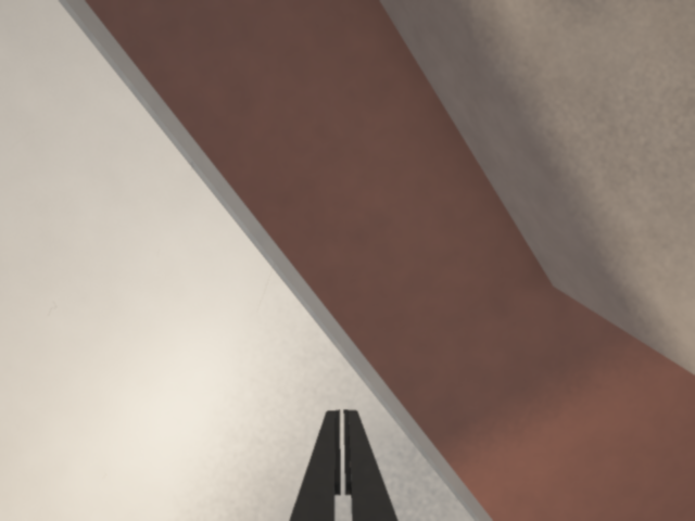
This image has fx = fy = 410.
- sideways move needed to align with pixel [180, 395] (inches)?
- From here, 3.4 in left.
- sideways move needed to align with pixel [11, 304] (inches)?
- From here, 6.5 in left.
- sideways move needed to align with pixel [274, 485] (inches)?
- From here, 1.6 in left.
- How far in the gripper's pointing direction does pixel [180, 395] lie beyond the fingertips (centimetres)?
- 7.4 cm in the pointing direction.
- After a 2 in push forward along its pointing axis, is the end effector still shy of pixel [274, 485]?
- Yes
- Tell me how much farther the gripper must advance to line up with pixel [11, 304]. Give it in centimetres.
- About 7.3 cm, forward only.
